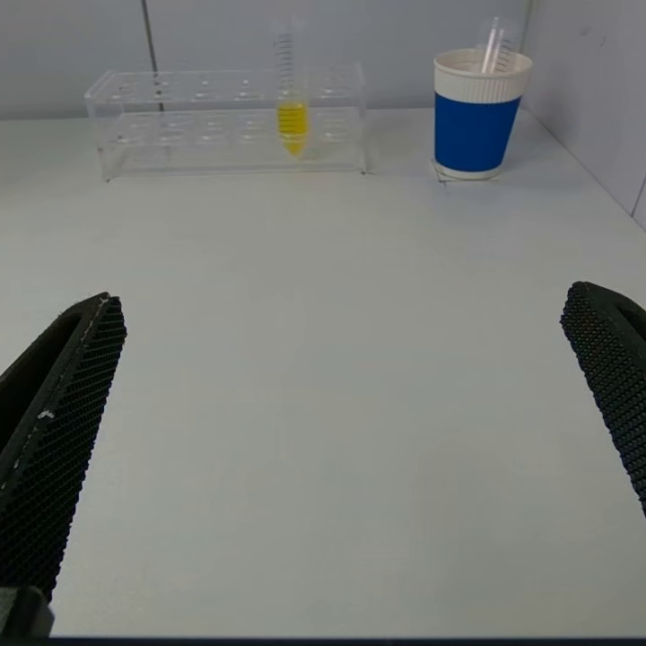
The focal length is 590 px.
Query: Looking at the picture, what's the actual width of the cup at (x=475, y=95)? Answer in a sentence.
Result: That'd be about 6.3 centimetres.
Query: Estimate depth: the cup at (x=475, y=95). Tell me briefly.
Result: Somewhere near 45.1 centimetres.
